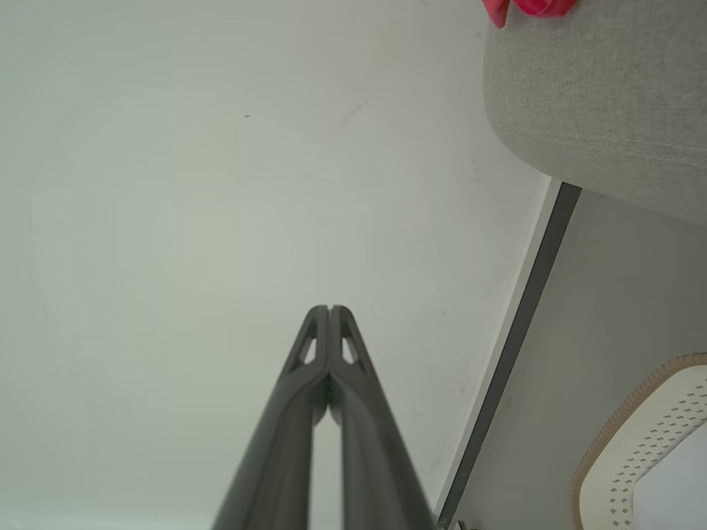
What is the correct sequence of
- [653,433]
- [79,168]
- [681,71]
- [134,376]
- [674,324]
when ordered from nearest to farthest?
[681,71] → [653,433] → [674,324] → [79,168] → [134,376]

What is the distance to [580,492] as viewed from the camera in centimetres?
42.7

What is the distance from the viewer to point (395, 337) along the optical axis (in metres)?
0.752

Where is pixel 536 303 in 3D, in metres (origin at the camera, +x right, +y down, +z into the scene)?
(0.375, 0.080, 0.760)

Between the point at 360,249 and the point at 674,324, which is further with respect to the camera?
the point at 360,249

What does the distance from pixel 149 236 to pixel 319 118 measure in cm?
35.8

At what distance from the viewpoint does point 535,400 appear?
74.0 cm

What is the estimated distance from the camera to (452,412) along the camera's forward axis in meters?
0.846

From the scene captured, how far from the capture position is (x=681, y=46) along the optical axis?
0.167 meters

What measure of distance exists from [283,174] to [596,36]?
47.3cm

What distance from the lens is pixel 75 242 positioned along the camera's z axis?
60.4 cm

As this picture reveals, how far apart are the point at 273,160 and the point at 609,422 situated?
583mm

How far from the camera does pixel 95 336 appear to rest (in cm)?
67.3

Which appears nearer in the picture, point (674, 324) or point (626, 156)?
point (626, 156)

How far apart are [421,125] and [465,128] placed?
74 millimetres

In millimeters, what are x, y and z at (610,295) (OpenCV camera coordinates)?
(415, 50, 596)

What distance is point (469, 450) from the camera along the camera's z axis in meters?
0.890

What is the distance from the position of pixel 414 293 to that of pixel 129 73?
601mm

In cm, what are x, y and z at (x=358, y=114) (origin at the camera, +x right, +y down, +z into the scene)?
(0.4, -24.0, 59.2)

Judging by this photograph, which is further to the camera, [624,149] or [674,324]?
[674,324]

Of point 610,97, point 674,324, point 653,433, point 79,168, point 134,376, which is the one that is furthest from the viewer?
point 134,376

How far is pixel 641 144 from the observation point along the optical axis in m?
0.207

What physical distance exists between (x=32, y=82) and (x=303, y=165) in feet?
1.388
